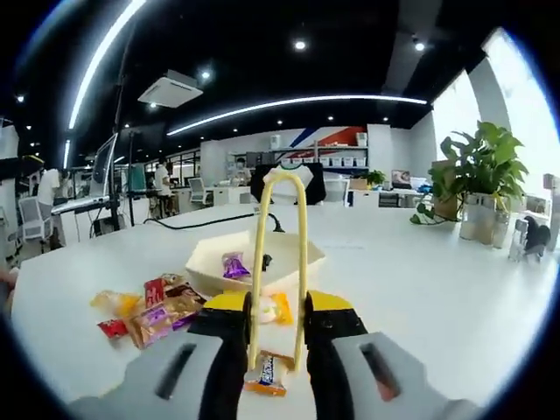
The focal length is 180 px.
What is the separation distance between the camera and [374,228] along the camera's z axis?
48.8 cm

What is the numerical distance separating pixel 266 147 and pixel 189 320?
5564 mm

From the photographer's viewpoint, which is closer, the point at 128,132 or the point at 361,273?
the point at 361,273

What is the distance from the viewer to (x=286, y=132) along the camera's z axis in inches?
205.98

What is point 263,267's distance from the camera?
0.267 m

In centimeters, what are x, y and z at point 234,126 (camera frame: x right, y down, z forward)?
(-133.7, -252.3, 512.6)

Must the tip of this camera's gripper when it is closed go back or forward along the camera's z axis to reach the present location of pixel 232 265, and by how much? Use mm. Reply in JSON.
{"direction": "forward", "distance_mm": 116}

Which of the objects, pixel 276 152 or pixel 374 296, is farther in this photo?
pixel 276 152

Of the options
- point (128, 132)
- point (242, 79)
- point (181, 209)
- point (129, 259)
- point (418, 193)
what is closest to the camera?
point (129, 259)

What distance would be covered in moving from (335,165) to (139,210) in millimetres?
4371

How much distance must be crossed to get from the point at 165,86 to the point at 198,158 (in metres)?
3.511

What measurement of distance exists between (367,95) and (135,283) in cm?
388.2

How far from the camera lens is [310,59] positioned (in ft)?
7.418

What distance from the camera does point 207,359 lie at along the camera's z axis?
0.042 meters

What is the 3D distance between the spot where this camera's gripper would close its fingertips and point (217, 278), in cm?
10.3

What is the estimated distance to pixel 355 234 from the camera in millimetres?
451

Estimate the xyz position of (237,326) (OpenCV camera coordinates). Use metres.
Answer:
(-0.017, 0.050, 0.065)

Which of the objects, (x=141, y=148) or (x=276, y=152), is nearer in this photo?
(x=141, y=148)

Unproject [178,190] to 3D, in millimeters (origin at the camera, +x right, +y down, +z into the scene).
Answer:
(-2347, -437, 3871)

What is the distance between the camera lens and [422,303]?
14.8 centimetres

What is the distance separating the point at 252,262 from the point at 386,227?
0.431 m

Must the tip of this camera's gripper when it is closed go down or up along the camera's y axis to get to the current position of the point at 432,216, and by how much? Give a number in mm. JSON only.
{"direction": "up", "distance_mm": 32}

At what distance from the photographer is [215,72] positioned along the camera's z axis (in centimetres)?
246.4

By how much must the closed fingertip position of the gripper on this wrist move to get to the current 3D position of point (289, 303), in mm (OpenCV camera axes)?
(2, 53, 63)

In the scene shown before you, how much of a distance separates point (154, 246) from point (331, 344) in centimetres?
44.0

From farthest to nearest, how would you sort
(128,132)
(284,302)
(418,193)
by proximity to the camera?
(418,193), (128,132), (284,302)

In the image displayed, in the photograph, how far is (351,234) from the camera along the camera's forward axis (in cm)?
44.6
